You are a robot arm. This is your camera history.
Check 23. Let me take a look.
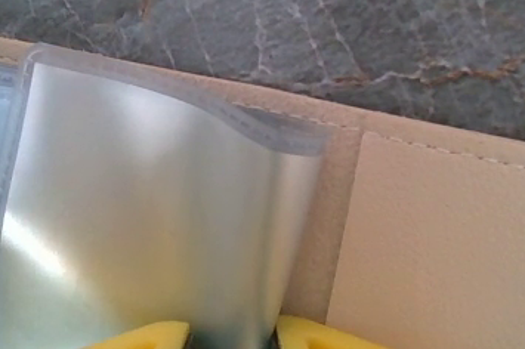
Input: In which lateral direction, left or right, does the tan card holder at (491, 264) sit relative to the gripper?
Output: My answer: right.
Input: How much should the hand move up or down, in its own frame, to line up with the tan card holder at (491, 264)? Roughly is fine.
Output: Approximately 2 cm up.
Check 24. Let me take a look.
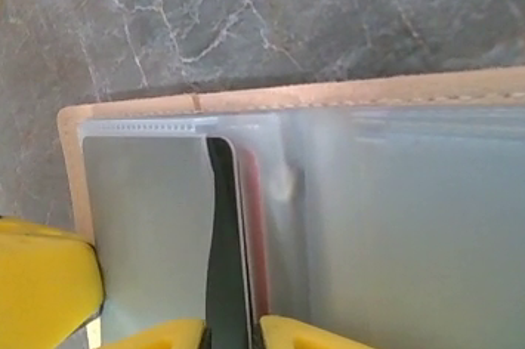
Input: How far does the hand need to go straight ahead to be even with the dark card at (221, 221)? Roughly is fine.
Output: That'd be 2 cm.
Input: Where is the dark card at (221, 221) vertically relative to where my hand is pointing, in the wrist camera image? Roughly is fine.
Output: Roughly 1 cm up.
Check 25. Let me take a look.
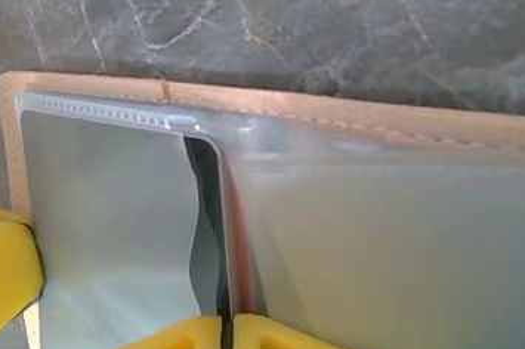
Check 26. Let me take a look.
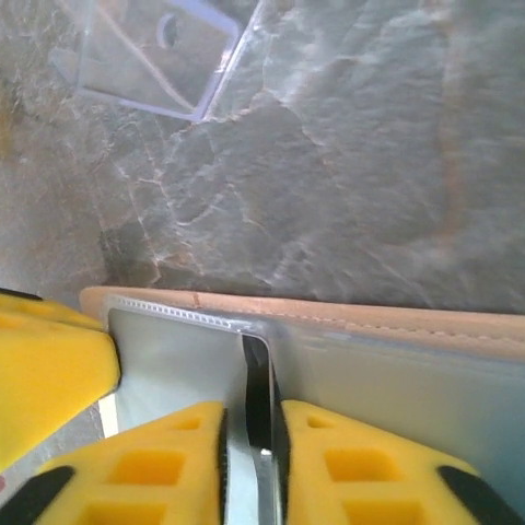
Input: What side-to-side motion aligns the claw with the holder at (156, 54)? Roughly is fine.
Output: Probably 2 cm left.
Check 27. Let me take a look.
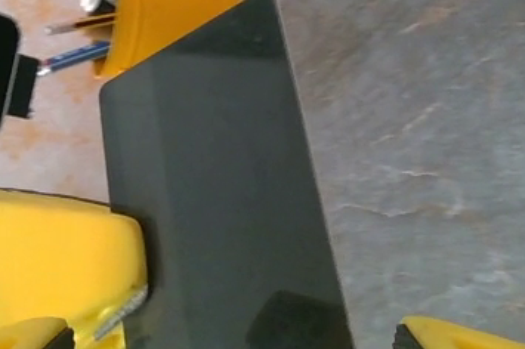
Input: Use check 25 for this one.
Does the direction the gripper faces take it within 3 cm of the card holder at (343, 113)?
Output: No
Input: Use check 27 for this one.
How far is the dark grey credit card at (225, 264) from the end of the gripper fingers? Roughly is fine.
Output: Close to 2 cm.
